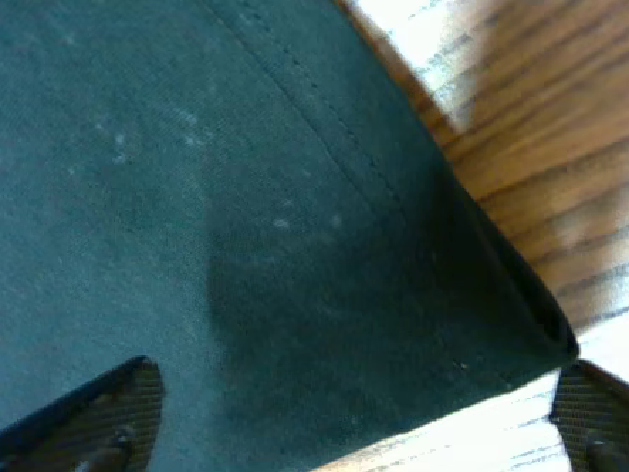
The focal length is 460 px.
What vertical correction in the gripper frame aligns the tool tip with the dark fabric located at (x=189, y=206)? up: 30 mm
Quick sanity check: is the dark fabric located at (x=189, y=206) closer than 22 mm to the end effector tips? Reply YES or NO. NO
